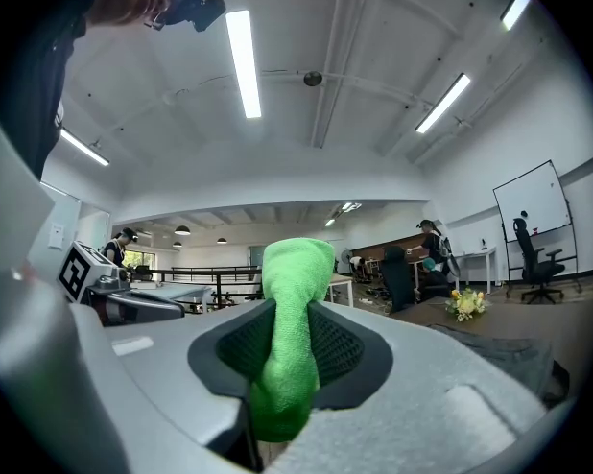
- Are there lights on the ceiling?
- Yes, there are.
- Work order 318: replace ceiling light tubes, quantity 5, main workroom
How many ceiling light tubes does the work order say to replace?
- 5 tubes
- What's nearer the camera in this picture, the bright green cloth seen at (293,273) or the point at (384,154)?
- The bright green cloth seen at (293,273).
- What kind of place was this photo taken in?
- It was taken in a large, open indoor workspace with white walls.
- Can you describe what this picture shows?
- A gripper holds up a green cloth in a large white room with desks, office chairs, a whiteboard and a few people in the background.
